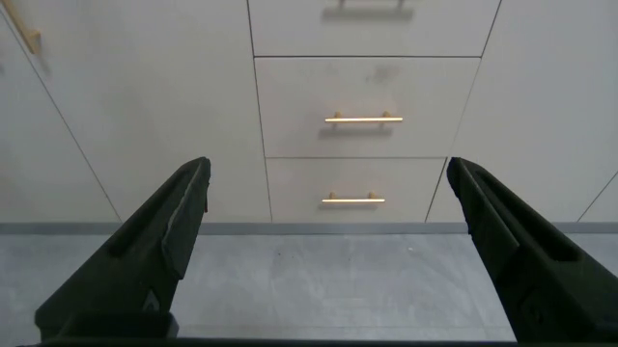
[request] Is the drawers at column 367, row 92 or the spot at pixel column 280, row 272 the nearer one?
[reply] The drawers at column 367, row 92
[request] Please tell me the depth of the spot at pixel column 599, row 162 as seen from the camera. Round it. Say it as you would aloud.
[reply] Seventy-five centimetres
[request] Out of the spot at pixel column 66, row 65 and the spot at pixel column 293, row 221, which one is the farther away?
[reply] The spot at pixel column 293, row 221
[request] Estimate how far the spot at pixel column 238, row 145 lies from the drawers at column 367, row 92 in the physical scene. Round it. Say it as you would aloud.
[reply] Thirty centimetres
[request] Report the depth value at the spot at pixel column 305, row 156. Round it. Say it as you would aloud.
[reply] Seventy-three centimetres
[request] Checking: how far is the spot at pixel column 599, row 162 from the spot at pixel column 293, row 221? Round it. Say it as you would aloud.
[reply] Seventy-seven centimetres
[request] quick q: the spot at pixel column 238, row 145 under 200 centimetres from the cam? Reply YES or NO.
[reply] YES
